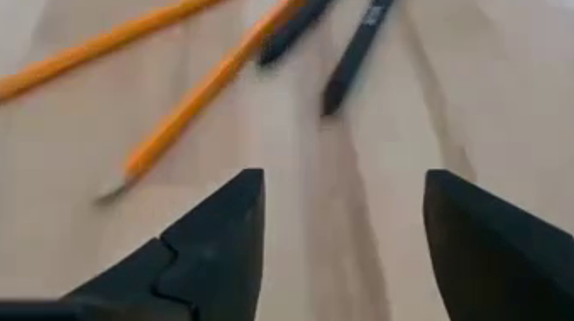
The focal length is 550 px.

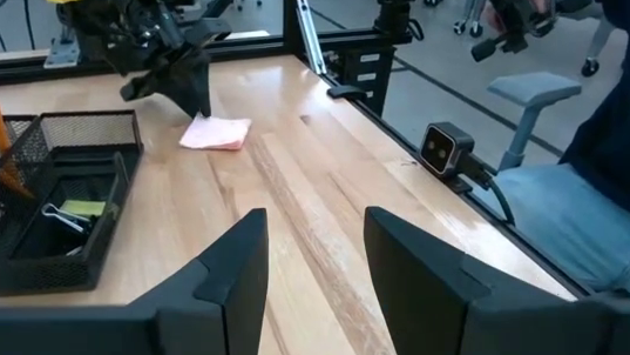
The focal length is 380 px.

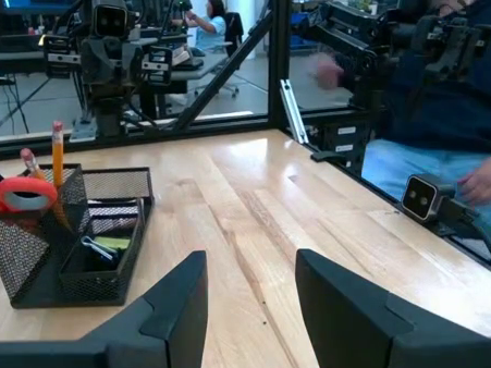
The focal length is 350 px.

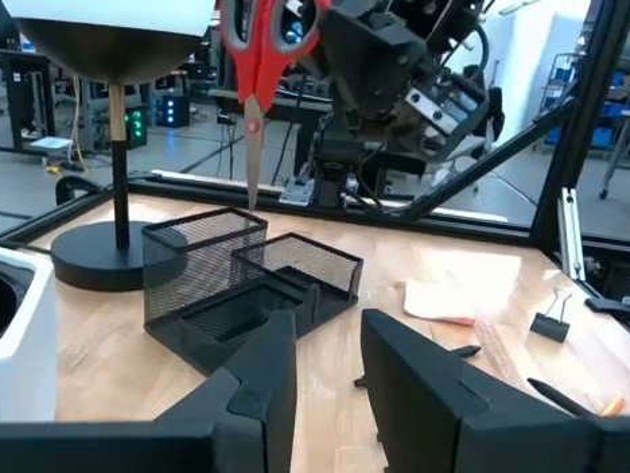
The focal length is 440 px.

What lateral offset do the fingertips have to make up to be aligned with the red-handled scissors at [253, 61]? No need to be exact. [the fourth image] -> 3 centimeters to the left.
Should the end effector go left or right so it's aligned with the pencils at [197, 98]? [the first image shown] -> Left.
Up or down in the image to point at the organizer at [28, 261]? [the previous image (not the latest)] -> Down.
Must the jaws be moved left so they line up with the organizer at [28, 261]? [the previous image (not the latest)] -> Yes.
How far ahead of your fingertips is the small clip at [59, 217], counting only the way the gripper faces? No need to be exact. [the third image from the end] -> 18 centimeters.
